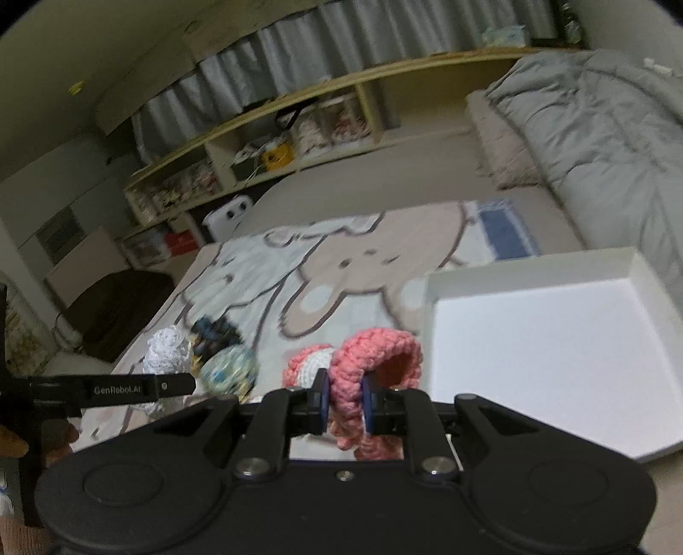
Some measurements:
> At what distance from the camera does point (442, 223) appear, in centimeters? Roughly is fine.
roughly 57cm
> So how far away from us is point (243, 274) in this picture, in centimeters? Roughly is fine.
roughly 67cm
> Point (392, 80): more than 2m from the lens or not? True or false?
false
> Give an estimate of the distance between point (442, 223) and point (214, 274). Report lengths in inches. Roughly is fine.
roughly 20in
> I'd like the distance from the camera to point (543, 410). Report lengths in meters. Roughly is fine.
roughly 0.26m
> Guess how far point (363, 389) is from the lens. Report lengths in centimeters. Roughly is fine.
roughly 11cm
